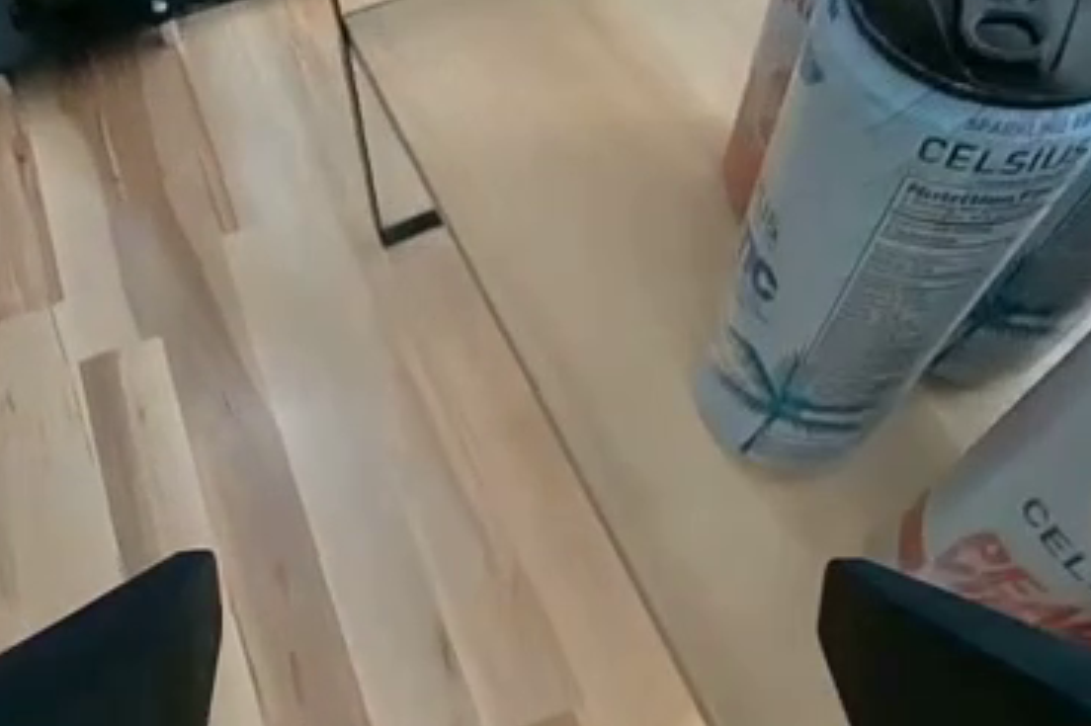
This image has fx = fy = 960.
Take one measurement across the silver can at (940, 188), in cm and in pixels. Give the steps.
Actual span ≈ 5.0 cm
Endpoints: (784, 113), (1027, 231)
Apparent span = √((1027 - 784)² + (231 - 113)²) = 270 px
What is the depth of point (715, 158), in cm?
34.4
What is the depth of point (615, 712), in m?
0.407
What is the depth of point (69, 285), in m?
0.518
